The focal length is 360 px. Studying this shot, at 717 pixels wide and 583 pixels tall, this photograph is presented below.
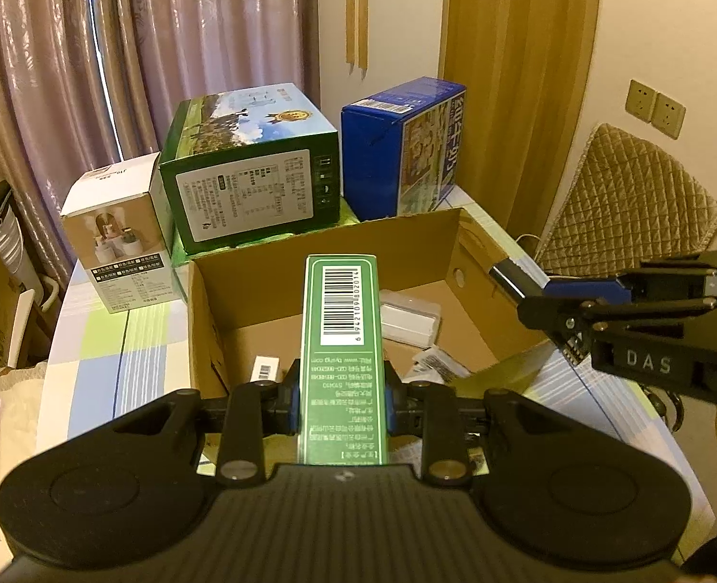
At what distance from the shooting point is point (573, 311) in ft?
0.519

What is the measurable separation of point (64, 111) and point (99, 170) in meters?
1.000

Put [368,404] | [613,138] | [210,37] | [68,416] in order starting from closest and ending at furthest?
[368,404] → [68,416] → [613,138] → [210,37]

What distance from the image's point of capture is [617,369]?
0.113 metres

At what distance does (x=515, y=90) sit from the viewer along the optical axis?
0.655 metres

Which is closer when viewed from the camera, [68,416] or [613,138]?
[68,416]

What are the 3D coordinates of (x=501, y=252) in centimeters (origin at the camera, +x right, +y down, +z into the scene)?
(16.1, -4.3, 37.8)

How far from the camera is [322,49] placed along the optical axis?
107.9 cm

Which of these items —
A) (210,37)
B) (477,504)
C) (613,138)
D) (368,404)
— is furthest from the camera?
(210,37)

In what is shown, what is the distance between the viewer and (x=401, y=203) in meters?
0.497

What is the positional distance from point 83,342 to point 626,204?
114.5 centimetres

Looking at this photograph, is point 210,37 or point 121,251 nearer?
point 121,251

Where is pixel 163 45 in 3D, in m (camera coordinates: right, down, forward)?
(-0.682, -0.868, 0.898)

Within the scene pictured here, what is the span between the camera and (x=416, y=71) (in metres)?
0.645

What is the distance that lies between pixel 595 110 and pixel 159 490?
109.4 centimetres

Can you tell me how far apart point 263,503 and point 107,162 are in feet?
4.952

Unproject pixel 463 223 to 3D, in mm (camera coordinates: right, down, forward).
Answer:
(133, -85, 433)

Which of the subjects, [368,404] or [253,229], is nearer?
[368,404]

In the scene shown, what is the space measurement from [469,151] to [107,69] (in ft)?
3.978

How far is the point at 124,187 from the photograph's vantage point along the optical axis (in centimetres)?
36.0

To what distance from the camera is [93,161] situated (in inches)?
41.14

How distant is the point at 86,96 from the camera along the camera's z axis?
2.842ft

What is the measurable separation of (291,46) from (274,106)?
3.114 feet
